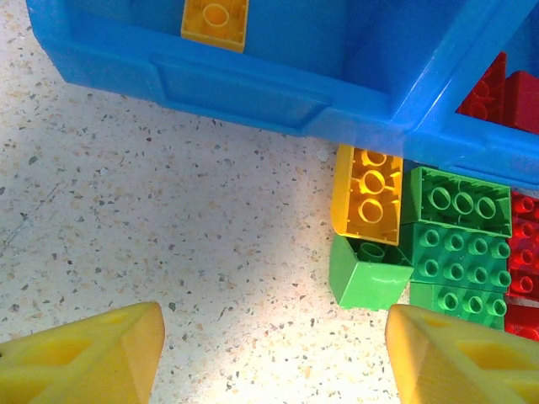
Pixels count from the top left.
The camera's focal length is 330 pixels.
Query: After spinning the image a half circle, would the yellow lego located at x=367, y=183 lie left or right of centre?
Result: Left.
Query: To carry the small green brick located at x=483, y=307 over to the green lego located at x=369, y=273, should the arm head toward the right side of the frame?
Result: No.
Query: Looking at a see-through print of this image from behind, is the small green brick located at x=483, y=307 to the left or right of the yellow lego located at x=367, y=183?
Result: Left.
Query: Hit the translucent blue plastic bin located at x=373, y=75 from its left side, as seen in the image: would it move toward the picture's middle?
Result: No.
